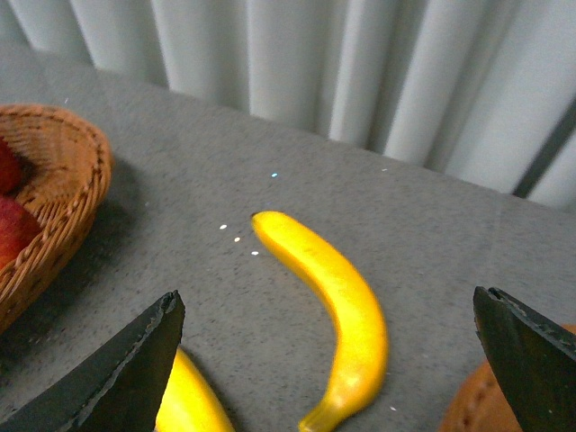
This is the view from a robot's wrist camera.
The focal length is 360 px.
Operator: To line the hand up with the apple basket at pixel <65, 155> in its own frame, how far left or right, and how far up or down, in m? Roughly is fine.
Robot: 0.25 m left, 0.06 m down
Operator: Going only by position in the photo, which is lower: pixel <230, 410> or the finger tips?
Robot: pixel <230, 410>
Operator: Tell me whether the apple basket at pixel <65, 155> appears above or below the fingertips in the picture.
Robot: above
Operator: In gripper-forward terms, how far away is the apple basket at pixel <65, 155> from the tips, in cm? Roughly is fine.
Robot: 30 cm
